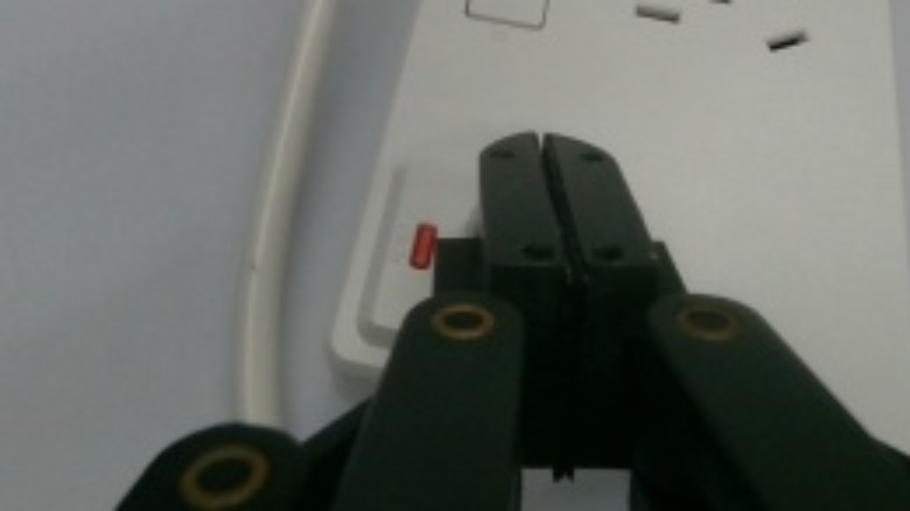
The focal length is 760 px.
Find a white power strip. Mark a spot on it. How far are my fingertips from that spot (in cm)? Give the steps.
Where the fingertips would meet: pixel (531, 201), depth ≈ 11.2 cm
White power strip: pixel (656, 19), depth ≈ 13.2 cm
Ahead = object depth - fingertip depth = 13.2 - 11.2 = 2.0 cm
Right of the fingertips ≈ 2.4 cm
Down from the fingertips ≈ -3.1 cm
Distance = √(ahead² + right² + down²) = √(2.0² + 2.4² + (-3.1)²) = 4.4 cm
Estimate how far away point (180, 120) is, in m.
0.145
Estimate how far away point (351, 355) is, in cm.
10.5
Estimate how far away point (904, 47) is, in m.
0.163
